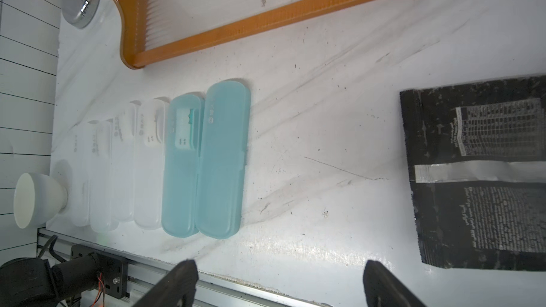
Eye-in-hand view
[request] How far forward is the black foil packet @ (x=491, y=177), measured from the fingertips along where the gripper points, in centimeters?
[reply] 8.9 cm
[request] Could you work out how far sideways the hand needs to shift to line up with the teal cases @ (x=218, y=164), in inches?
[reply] 3.8 in left
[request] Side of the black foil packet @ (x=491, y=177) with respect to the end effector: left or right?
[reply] Right
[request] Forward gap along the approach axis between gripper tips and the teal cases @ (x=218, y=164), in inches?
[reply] 7.8 in
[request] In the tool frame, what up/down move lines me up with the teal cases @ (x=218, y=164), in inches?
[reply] 2.1 in down
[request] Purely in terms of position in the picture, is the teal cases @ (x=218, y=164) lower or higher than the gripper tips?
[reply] Higher
